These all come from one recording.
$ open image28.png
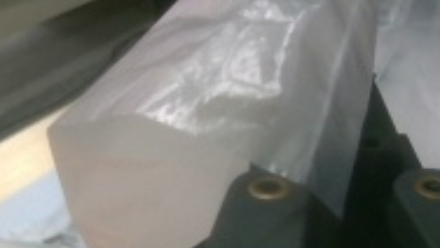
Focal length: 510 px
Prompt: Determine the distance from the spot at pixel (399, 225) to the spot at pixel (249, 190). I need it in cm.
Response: 2.1 centimetres

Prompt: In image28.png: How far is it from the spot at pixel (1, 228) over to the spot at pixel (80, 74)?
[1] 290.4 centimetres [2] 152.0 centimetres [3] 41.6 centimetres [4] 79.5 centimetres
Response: 2

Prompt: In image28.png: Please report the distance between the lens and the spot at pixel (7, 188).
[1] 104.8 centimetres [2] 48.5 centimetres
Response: 2

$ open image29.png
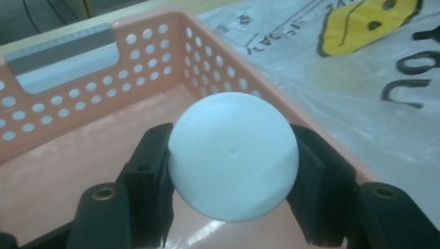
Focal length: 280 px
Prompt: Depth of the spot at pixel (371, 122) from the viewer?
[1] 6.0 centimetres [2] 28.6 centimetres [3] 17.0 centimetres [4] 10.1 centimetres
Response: 2

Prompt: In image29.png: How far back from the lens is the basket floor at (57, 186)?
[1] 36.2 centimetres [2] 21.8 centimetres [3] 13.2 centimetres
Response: 2

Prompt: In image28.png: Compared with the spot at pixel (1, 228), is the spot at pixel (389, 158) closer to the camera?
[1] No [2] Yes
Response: 2

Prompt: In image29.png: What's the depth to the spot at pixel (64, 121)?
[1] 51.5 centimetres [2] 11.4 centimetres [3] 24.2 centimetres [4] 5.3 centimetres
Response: 3

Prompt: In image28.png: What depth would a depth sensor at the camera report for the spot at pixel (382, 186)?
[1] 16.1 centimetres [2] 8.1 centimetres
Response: 2

